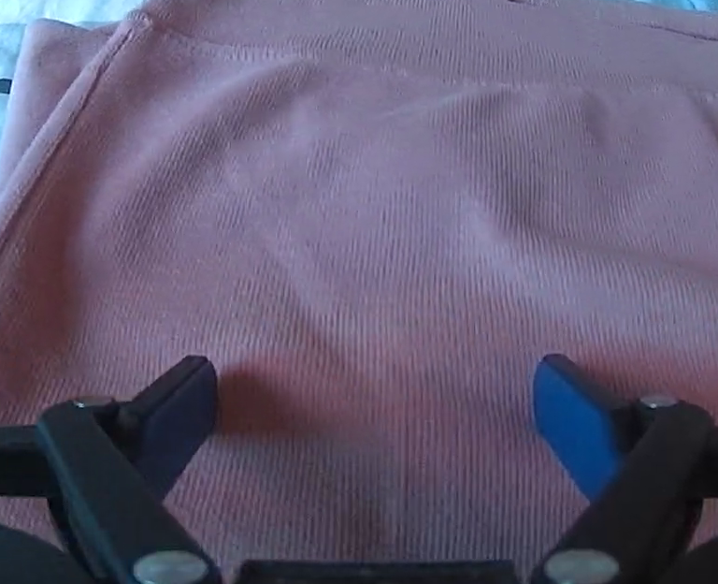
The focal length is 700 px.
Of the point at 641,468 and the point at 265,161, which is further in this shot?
the point at 265,161

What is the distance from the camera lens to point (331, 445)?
0.164 m

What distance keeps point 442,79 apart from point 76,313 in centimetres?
15.2

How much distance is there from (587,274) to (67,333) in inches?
5.68

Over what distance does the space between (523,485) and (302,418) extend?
5.5 centimetres

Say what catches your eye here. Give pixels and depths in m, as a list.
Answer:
- pink knit garment [443, 208]: 0.205 m

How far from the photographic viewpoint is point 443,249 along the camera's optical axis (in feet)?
0.647

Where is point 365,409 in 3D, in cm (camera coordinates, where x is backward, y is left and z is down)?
(-17.0, -0.1, 2.9)

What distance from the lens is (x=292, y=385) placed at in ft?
0.569

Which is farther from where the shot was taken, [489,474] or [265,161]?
[265,161]

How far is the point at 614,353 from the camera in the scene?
17.7 centimetres

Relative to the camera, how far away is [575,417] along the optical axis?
0.126m

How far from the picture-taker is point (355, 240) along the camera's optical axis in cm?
20.0

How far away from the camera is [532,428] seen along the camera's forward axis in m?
0.166

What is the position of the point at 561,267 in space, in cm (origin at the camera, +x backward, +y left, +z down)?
(-19.1, -5.7, -0.6)

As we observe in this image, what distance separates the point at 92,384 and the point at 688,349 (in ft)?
0.523

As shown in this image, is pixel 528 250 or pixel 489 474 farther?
pixel 528 250

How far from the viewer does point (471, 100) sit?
23.2 cm
